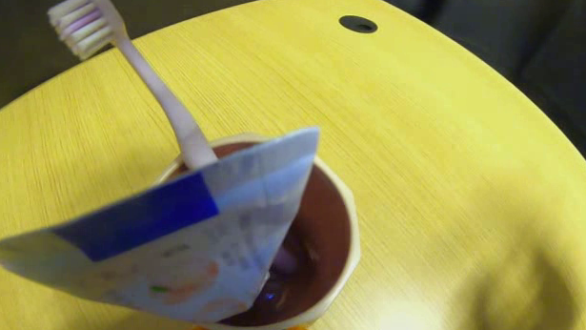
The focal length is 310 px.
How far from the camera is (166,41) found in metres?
0.309

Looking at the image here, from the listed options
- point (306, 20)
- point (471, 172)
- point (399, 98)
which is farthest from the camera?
point (306, 20)

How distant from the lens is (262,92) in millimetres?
269

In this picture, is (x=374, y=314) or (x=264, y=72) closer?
(x=374, y=314)

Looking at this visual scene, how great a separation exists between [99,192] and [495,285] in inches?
12.79

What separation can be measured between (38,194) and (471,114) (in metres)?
0.429

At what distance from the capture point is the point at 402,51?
1.099 feet

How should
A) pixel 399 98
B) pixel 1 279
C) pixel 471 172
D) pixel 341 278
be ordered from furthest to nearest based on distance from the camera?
pixel 399 98
pixel 471 172
pixel 1 279
pixel 341 278

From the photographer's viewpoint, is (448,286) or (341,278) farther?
(448,286)

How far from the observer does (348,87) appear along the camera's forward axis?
0.284 meters

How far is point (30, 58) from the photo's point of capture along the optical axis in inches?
8.32

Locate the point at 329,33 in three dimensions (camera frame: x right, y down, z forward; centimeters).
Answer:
(4.8, -18.0, 33.8)

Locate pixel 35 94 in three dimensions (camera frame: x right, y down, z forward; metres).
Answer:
(-0.290, -0.102, 0.251)

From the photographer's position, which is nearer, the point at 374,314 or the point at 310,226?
the point at 310,226

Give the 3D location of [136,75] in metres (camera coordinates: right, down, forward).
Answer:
(-0.157, -0.109, 0.274)

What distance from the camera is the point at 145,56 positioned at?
29.1cm

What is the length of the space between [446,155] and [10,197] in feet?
1.297

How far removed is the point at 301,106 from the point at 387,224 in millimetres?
133

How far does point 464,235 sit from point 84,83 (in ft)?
1.310

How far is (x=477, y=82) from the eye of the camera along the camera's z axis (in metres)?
0.328

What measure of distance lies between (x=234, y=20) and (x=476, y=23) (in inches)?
19.88

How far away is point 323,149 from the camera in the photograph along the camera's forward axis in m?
0.239

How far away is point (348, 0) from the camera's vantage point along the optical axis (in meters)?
0.405
